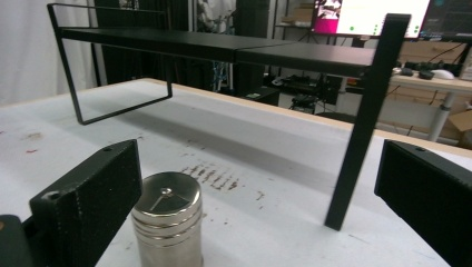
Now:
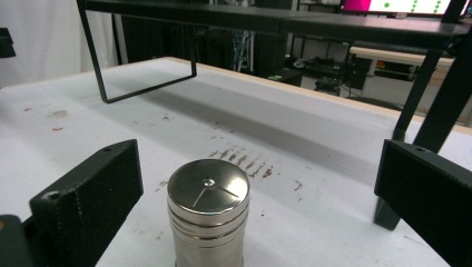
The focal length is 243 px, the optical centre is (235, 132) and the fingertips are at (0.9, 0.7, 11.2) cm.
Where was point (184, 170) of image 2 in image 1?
[145, 182]
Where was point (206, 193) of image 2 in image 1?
[163, 200]
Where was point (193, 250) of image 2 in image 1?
[153, 250]
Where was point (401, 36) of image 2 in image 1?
[327, 66]
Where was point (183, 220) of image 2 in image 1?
[143, 224]
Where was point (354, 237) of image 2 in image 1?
[306, 238]
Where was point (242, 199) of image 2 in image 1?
[193, 203]
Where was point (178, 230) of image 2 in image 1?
[140, 234]
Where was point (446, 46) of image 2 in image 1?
[359, 74]
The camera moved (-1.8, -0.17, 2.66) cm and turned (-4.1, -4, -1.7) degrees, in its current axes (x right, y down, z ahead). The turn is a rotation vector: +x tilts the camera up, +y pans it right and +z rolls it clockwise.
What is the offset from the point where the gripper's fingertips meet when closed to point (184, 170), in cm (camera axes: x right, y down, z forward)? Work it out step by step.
Same point in image 1: (145, 182)
Lens distortion: small
Corrected for the turn = (145, 182) rotated by (4.1, 4, 1.7) degrees = (164, 161)
Disparity in x = 164 − 184 = -20 px
Pixels from centre = 164 − 235 = -71 px
Depth = (focal length × move right − pixels from centre × move ahead) / disparity = (243 × (-1.8) − (-71) × 2.66) / (-20) = (-437.4 − (-188.86)) / (-20) = -248.54 / (-20) = 12.4 cm
Right of the camera = (x − centre x) × depth / focal length = (184 − 235) × 12.4 / 243 = -2.6 cm
Down from the camera = (y − centre y) × depth / focal length = (170 − 132) × 12.4 / 243 = 1.9 cm
From the fingertips = (right, down, depth) − fingertips = (-2.6, 1.9, 12.4) − (0.9, 0.7, 11.2) = (-3.5, 1.2, 1.2) cm
Is that point where the fingertips would close? maybe
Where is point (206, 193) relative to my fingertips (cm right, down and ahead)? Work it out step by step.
Same point in image 1: (163, 200)
Lens distortion: small
Corrected for the turn = (163, 200) rotated by (4.1, 4, 1.7) degrees = (180, 179)
Disparity in x = 180 − 206 = -26 px
Pixels from centre = 180 − 235 = -55 px
Depth = (focal length × move right − pixels from centre × move ahead) / disparity = (243 × (-1.8) − (-55) × 2.66) / (-26) = (-437.4 − (-146.3)) / (-26) = -291.1 / (-26) = 11.2 cm
Right of the camera = (x − centre x) × depth / focal length = (206 − 235) × 11.2 / 243 = -1.3 cm
Down from the camera = (y − centre y) × depth / focal length = (193 − 132) × 11.2 / 243 = 2.8 cm
From the fingertips = (right, down, depth) − fingertips = (-1.3, 2.8, 11.2) − (0.9, 0.7, 11.2) = (-2.2, 2.1, 0.0) cm
Is that point where the fingertips would close? no
